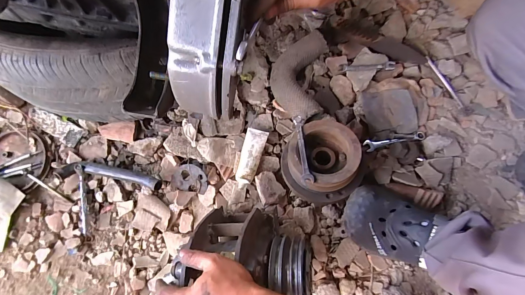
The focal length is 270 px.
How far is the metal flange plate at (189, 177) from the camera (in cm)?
56.1
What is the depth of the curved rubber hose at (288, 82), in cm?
59.0
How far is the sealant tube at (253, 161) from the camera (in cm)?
56.4
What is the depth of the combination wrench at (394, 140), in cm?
58.5
